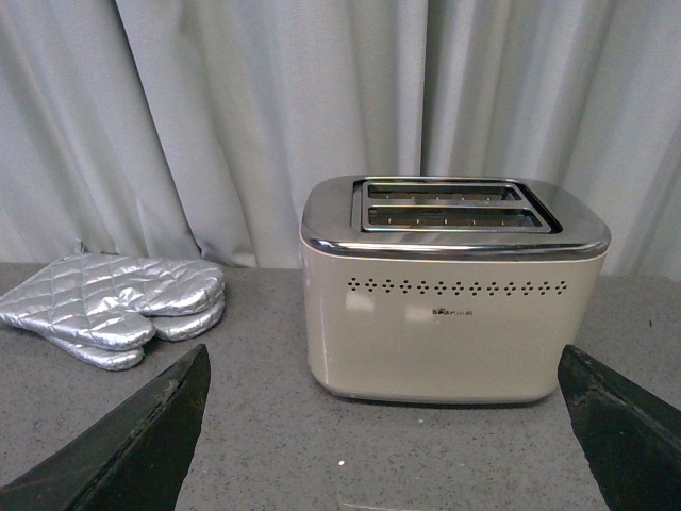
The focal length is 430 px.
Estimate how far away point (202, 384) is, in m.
0.09
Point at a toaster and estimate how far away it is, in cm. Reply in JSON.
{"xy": [450, 284], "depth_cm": 32.4}
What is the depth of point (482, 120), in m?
0.53
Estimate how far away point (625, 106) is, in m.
0.51
